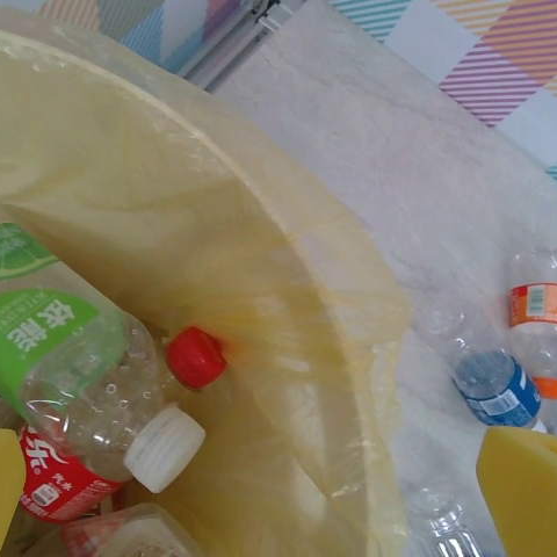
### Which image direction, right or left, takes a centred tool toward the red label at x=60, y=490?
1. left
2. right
1. left

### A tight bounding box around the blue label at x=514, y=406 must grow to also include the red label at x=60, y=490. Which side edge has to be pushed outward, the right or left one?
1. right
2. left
2. left

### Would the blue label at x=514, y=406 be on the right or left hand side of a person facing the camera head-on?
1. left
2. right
1. left

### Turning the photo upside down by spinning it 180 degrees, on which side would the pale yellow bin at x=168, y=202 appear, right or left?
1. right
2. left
1. right

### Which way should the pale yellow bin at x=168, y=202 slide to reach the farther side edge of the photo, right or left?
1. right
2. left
1. right

